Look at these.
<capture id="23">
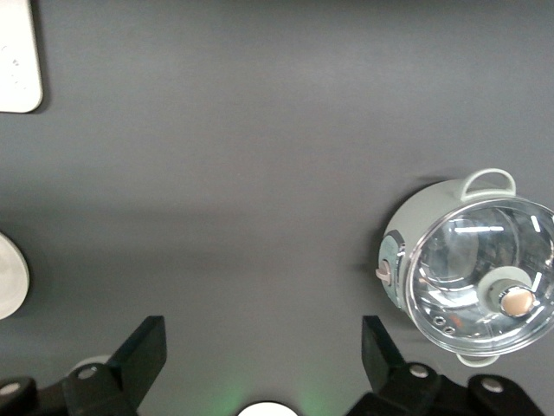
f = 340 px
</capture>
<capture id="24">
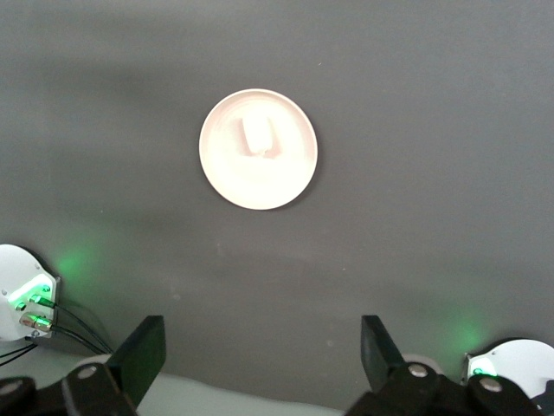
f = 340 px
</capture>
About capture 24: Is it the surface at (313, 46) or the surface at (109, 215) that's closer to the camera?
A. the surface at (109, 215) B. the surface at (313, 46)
B
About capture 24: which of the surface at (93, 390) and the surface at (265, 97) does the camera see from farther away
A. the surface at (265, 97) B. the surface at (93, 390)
A
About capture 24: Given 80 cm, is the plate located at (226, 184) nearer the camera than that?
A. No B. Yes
B
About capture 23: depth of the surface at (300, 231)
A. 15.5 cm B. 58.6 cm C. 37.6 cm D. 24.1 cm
B
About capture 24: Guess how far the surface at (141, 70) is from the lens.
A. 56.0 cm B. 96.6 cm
A
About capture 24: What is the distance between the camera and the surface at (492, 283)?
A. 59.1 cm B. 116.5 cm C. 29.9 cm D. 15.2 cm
A
